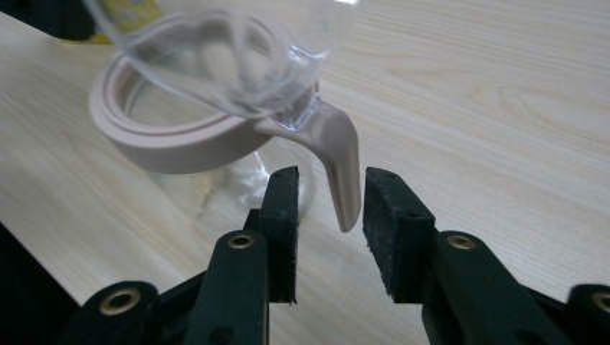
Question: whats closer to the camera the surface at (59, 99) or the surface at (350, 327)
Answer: the surface at (350, 327)

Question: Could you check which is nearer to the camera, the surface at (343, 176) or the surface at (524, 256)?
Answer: the surface at (343, 176)

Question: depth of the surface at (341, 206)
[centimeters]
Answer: 10.8 cm

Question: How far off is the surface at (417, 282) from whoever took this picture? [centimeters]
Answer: 7.7 cm

